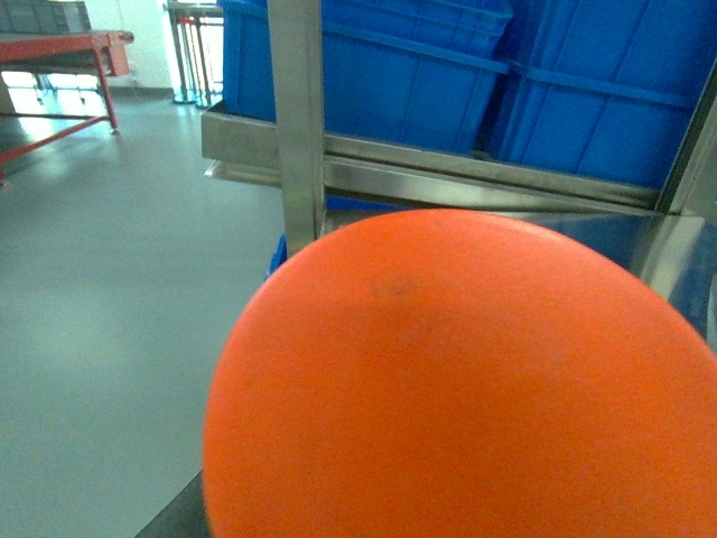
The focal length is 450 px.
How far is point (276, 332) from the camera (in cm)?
7.2
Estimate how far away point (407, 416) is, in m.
0.063
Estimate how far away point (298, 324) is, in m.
0.071
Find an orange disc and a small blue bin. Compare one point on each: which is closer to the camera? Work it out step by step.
Orange disc: pixel (444, 372), depth ≈ 6.4 cm
Small blue bin: pixel (568, 123), depth ≈ 73.7 cm
Depths: 6.4 < 73.7
Closer: orange disc
